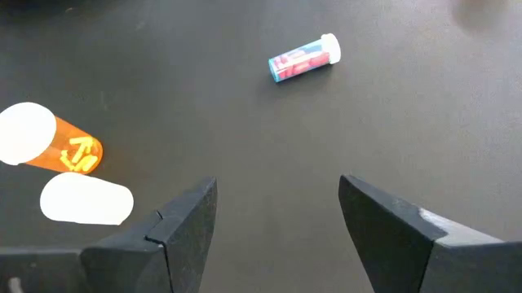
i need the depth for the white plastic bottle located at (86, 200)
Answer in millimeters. Around 180 millimeters.
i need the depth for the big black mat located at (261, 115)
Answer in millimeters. Around 247 millimeters.
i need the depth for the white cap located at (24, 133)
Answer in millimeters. Around 189 millimeters.
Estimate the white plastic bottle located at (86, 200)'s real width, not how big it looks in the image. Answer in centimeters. Probably around 3.4 centimeters.
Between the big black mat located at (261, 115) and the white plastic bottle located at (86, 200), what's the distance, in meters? Roughly 0.153 meters.
